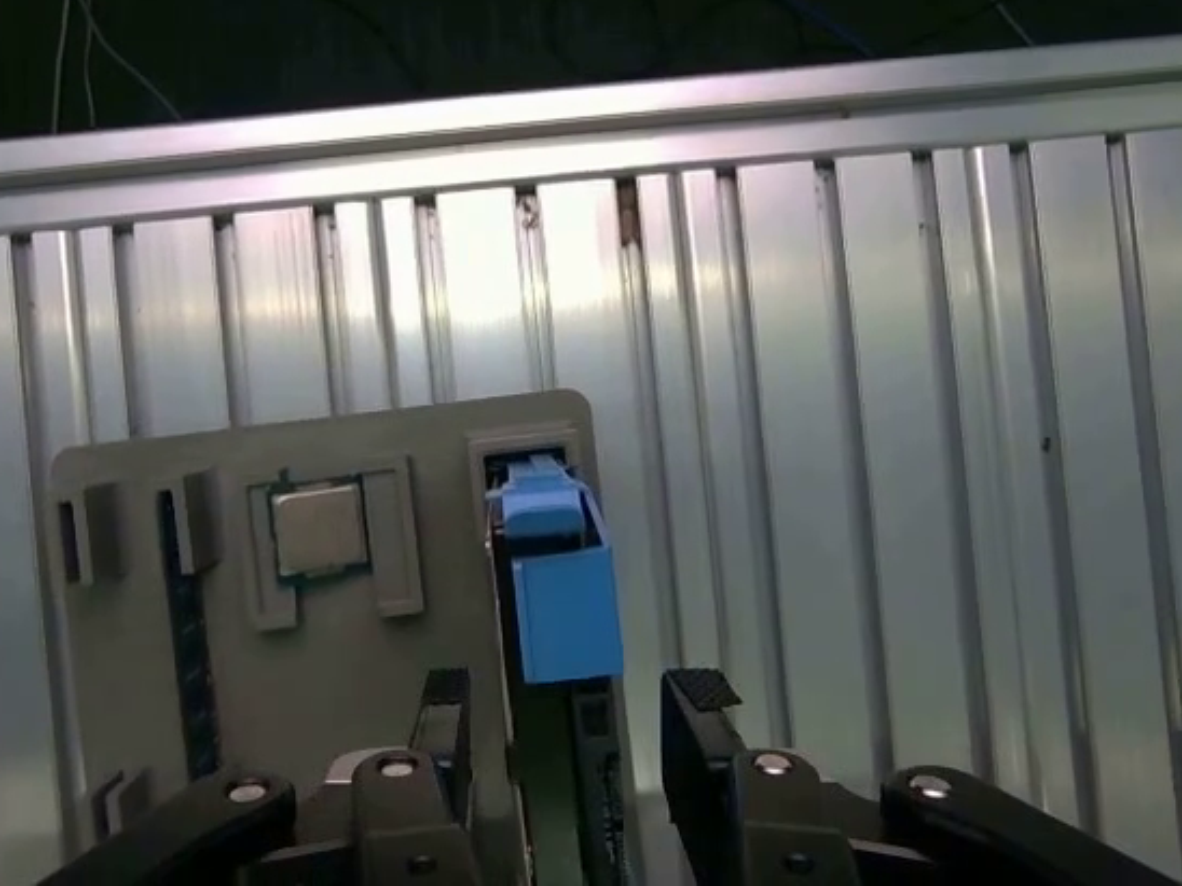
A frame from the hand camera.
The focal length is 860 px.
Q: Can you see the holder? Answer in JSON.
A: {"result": true}
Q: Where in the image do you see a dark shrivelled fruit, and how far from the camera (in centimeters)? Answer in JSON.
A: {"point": null, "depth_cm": null}
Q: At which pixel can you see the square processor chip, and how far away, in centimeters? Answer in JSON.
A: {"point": [322, 531], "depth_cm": 32}
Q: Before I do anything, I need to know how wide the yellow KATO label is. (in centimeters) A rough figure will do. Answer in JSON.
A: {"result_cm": null}
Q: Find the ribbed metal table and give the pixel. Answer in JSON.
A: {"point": [866, 393]}
